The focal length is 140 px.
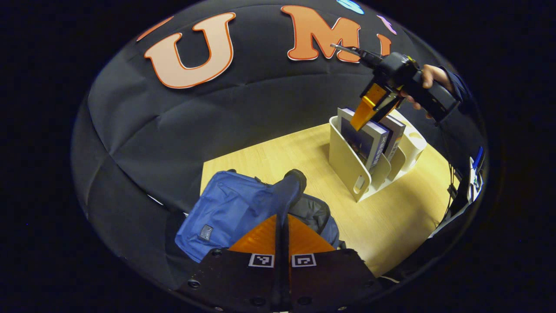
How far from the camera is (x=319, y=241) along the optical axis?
0.084m

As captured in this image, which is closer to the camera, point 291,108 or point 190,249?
point 190,249

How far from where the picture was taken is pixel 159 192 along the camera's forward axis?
19.39 inches

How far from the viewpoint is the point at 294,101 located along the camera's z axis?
0.548m

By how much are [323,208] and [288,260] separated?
31.0 cm

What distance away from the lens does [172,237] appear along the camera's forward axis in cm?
39.0

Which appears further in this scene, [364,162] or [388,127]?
[364,162]

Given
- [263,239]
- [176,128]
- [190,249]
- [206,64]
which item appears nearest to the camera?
[263,239]

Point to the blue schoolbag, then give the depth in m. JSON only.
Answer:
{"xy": [221, 209], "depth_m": 0.341}

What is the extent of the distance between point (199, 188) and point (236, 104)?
54.3cm

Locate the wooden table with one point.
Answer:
(390, 218)

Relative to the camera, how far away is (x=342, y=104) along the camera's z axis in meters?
0.630

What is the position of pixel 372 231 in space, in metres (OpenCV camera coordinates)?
(0.285, 0.242, 0.286)

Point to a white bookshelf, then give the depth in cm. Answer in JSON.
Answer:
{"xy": [347, 165], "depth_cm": 39.2}

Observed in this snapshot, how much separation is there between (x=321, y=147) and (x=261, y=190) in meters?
0.364

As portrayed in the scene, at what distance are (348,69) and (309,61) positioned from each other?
0.723 ft

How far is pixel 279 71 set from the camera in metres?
0.412

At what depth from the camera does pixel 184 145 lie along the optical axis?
0.540m

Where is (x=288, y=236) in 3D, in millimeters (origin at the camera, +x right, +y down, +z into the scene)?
(10, 70, 94)

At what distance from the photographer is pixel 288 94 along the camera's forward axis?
51.4 cm
